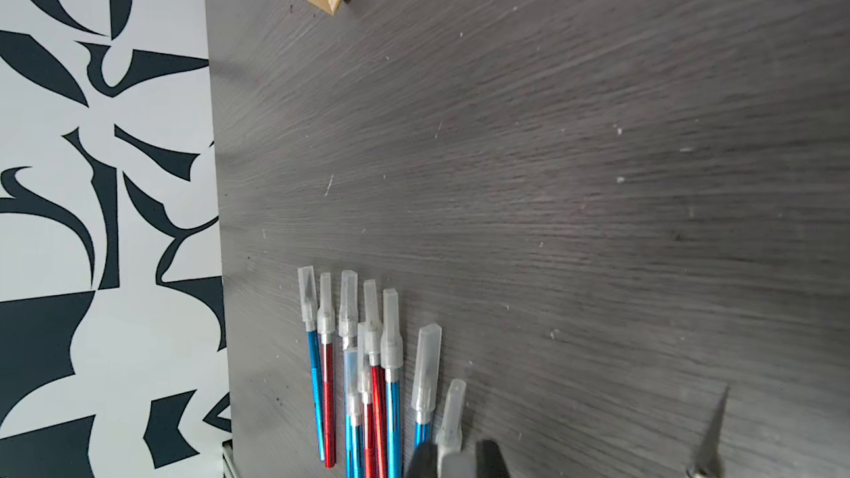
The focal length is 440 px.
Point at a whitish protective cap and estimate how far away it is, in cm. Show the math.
Position in the image: (430, 333)
Edges: (421, 423), (430, 324)
Apparent size = √((430 - 421)² + (423 - 324)²) = 99 px
Actual size ≈ 4.9 cm
Distance from the camera = focal length × actual size / apparent size = 440 × 4.9 / 99 = 21.8 cm
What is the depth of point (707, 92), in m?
0.119
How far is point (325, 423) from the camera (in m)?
0.339
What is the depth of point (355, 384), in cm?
28.6
